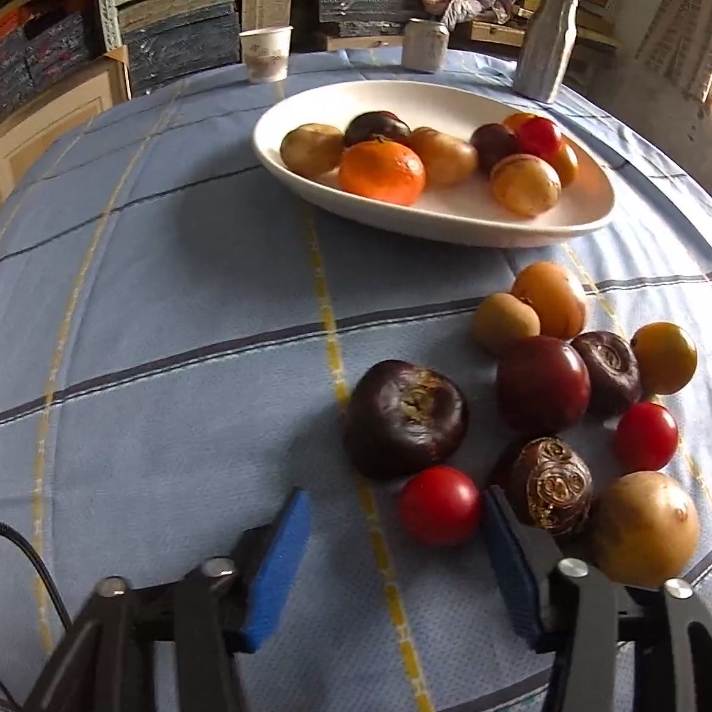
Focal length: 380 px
1. Can the hand, opened 0.6 inches, get around the red tomato near [442, 500]? (yes/no)
No
2. Does the dark fruit near [405, 414] stretch wider than 0.9 inches? (yes/no)
Yes
3. Say the depth of the red tomato near [442, 500]. Give it in inches. Round it. Say it as you would aloud.
Four inches
